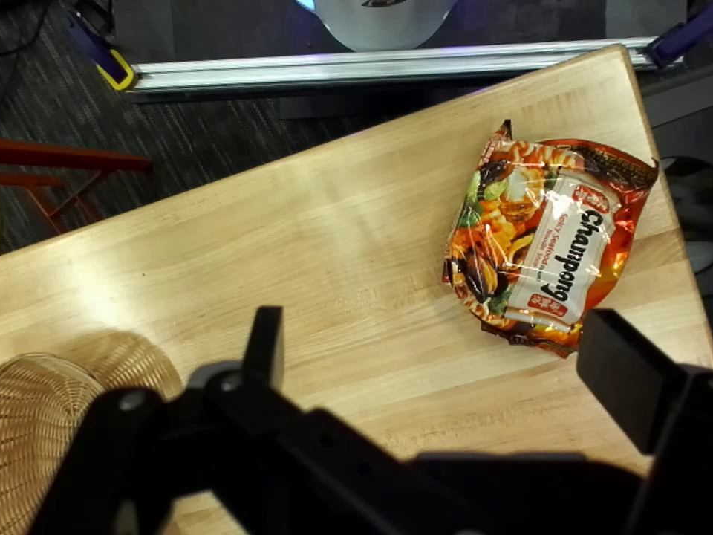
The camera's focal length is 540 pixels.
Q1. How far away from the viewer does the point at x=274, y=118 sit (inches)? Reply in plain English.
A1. In this image, the depth of the point at x=274, y=118 is roughly 54.5 inches.

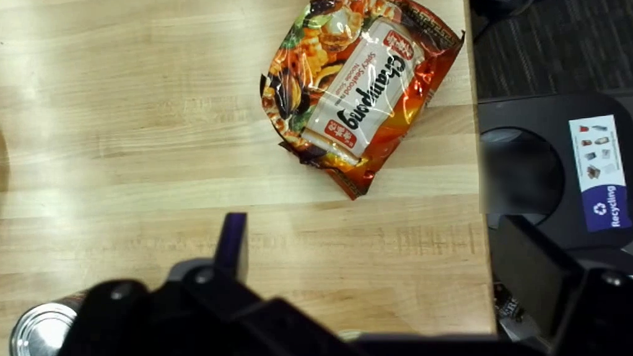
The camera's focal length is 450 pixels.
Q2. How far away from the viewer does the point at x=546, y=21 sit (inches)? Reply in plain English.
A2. In this image, the depth of the point at x=546, y=21 is roughly 56.2 inches.

